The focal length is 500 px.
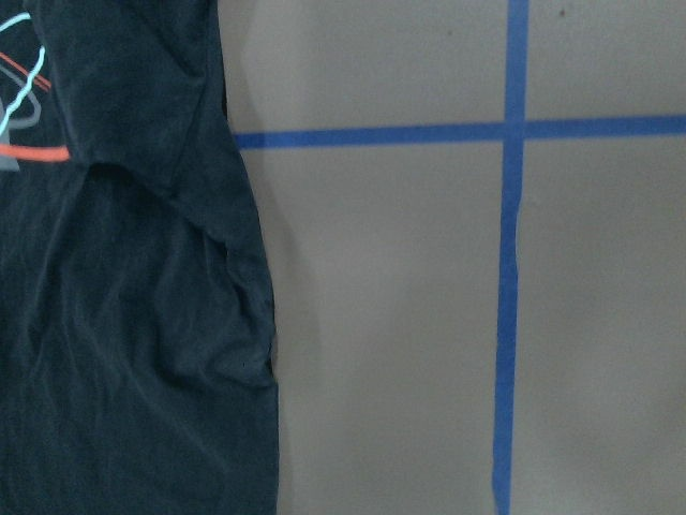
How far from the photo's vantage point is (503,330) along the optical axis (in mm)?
262

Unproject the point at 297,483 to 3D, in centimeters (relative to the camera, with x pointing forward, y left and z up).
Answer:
(29.8, 2.8, -13.7)

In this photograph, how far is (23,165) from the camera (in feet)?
1.088

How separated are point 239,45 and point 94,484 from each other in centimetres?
29.7

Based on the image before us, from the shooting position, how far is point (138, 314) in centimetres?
31.3

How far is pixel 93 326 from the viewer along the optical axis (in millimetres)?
325

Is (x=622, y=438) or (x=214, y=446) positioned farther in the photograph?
(x=214, y=446)

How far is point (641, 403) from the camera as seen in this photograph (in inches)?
9.75

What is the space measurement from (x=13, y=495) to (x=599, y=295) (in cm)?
40.4

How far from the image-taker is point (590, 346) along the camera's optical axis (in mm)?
252

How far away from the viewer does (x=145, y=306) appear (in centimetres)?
31.2

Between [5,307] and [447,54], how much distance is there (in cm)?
33.3

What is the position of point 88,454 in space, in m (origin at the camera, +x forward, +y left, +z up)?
(0.330, 0.171, -0.132)

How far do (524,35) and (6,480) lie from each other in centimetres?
43.8

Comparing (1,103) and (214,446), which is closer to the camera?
(214,446)

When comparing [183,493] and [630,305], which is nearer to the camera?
[630,305]

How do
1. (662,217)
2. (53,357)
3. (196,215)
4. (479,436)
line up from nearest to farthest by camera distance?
(662,217), (479,436), (196,215), (53,357)

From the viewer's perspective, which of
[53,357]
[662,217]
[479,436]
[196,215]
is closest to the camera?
[662,217]

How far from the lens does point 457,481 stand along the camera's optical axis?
0.899 ft

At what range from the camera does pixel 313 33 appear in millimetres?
276

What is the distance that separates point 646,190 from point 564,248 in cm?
4.6

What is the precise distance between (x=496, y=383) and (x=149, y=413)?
0.213m

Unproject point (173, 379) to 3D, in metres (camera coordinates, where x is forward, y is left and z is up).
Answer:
(0.307, 0.106, -0.076)
